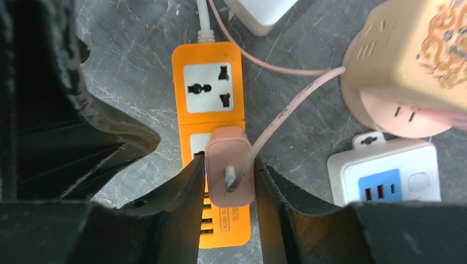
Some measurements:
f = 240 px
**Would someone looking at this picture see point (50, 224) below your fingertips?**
yes

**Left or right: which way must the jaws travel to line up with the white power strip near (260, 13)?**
right

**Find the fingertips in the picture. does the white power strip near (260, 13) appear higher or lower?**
higher

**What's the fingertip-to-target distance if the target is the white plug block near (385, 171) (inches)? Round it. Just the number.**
5

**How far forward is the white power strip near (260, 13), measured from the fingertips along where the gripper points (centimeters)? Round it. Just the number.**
8

